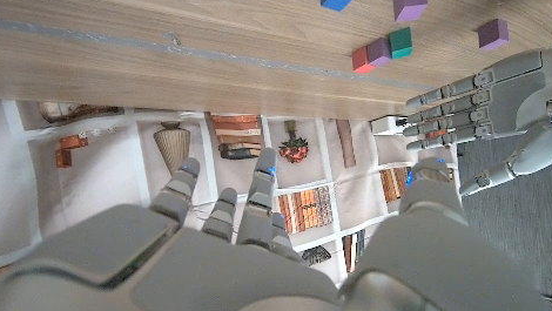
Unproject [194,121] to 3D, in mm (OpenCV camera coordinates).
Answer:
(-192, -71, 631)

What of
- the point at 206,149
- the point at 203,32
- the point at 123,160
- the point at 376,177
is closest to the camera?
the point at 203,32

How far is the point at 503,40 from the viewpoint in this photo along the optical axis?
0.376 m

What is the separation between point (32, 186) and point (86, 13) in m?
0.380

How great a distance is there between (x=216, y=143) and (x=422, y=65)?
1.507ft

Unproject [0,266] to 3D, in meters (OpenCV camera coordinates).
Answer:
(-0.491, 0.185, 0.458)

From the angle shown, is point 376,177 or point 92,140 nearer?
point 92,140

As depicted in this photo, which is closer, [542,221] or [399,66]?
[399,66]

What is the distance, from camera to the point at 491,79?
346 mm

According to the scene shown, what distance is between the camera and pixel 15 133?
50.1 centimetres

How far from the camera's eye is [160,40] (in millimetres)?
354

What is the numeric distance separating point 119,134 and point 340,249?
0.637 metres

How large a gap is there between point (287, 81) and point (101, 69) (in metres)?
0.301

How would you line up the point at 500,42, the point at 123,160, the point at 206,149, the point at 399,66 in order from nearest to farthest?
the point at 500,42
the point at 399,66
the point at 123,160
the point at 206,149

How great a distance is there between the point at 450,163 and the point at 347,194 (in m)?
0.514

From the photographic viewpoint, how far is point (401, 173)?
93.2 centimetres

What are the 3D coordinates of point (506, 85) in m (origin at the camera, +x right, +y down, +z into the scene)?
(0.292, -0.081, 0.335)

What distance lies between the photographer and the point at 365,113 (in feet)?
2.640

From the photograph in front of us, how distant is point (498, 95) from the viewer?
0.344 meters

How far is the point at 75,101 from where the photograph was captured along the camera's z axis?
1.705 feet

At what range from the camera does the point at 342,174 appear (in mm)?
811

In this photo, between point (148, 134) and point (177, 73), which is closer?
point (177, 73)

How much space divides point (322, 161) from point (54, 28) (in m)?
0.629
